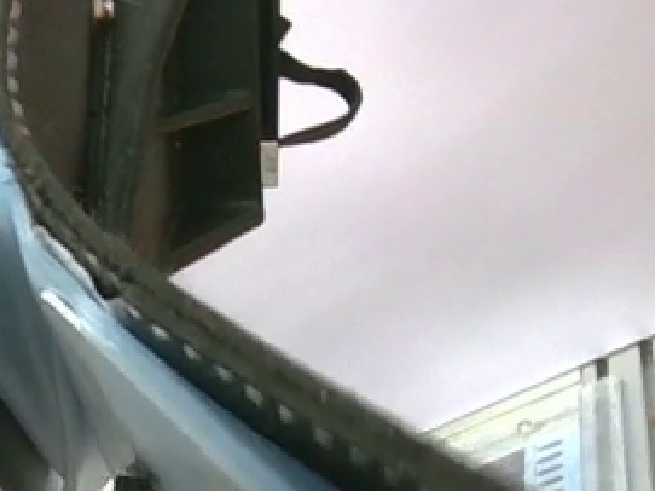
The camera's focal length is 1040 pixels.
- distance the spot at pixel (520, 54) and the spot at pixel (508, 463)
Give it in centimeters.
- about 27 cm
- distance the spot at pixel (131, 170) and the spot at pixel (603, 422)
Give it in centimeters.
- about 60 cm
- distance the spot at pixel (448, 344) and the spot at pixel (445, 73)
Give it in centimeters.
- about 21 cm
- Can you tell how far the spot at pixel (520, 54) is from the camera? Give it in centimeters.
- about 65 cm
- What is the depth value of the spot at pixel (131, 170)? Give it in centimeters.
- about 15 cm
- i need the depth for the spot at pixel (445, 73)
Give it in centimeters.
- about 66 cm
